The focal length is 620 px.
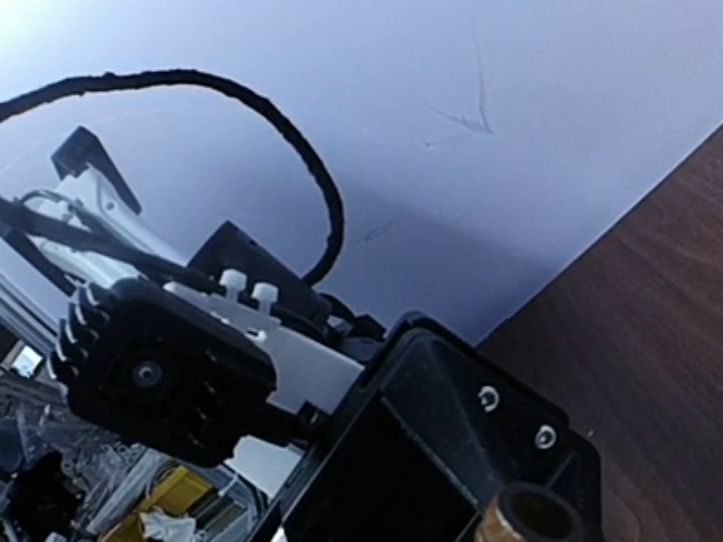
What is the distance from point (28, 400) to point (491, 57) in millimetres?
760

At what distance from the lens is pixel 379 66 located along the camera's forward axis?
1.889 feet

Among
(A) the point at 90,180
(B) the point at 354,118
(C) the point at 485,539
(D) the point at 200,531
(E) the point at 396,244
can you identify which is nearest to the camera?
(C) the point at 485,539

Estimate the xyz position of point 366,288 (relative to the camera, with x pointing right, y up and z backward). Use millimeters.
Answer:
(6, -18, -659)

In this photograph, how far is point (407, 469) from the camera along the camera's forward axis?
0.169 metres

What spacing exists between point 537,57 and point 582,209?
0.568 ft

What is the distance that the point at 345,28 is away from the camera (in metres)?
0.560

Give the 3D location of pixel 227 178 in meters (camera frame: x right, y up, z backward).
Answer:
(-0.133, 0.090, -0.603)

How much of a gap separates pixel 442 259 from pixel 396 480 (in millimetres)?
493

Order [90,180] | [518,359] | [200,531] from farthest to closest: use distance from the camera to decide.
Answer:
[200,531]
[518,359]
[90,180]

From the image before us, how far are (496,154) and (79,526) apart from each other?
0.792 m

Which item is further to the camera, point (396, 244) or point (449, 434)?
point (396, 244)

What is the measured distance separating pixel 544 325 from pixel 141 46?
46.9 cm

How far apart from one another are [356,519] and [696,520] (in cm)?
25.0

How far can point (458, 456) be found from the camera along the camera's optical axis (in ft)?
0.422

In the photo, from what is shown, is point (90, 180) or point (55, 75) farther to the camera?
point (55, 75)

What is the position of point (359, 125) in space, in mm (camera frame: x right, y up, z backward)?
(-3, 141, -595)

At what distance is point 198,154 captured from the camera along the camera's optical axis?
59.2 centimetres

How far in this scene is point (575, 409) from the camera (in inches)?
17.83

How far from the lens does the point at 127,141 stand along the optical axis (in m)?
0.582

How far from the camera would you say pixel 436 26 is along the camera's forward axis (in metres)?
0.563

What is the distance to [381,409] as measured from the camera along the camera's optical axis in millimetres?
164
